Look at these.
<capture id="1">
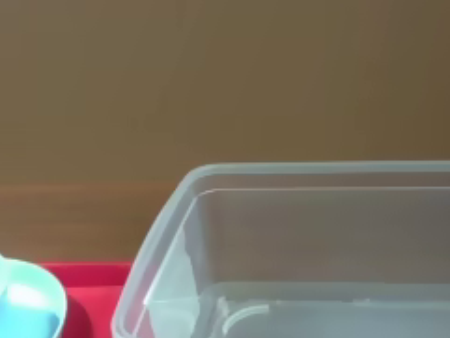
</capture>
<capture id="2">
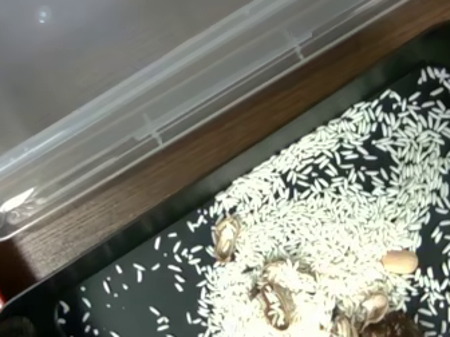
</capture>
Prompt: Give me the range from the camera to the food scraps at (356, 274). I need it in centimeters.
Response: 21.6

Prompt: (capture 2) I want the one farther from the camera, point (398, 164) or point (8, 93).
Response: point (8, 93)

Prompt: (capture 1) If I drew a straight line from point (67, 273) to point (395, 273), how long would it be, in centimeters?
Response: 24.0

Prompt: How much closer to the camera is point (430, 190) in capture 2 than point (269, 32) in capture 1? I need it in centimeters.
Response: 35.9

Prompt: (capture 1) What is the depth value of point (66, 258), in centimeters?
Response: 50.5

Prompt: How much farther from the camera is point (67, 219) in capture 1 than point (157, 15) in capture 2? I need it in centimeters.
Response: 34.0

